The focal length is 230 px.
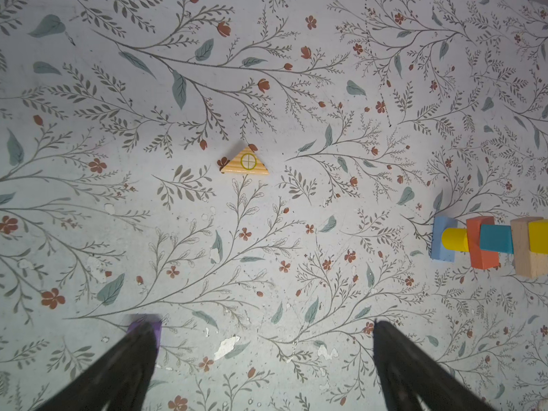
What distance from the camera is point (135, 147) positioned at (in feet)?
0.792

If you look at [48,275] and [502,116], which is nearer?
[48,275]

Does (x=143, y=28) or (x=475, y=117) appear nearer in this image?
(x=143, y=28)

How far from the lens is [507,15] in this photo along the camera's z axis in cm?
41.5

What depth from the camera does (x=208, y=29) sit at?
0.872ft

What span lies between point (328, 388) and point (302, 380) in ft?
0.130

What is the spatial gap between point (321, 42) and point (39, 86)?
0.319m

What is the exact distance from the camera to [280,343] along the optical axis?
28.4 centimetres

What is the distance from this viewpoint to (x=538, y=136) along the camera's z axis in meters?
0.432

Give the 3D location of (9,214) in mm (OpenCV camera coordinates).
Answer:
(-249, 8, 209)

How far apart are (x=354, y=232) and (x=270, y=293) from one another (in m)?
0.136

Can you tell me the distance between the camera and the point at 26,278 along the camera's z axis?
0.695 feet

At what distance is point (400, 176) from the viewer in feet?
1.120

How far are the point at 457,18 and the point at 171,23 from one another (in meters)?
0.442

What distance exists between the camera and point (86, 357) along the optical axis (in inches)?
8.86

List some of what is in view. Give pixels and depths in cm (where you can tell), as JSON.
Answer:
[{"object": "purple block", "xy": [157, 329]}, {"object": "tan triangle block", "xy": [245, 163], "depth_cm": 26.1}]

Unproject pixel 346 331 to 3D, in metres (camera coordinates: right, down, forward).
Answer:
(0.096, 0.156, 0.310)

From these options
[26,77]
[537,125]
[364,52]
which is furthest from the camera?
[537,125]
